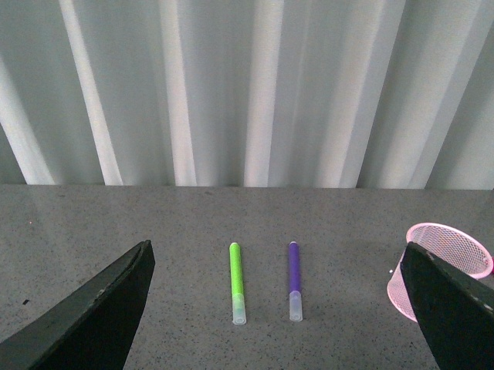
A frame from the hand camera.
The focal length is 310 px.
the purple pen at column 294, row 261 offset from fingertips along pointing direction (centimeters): 27
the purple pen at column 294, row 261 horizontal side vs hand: right
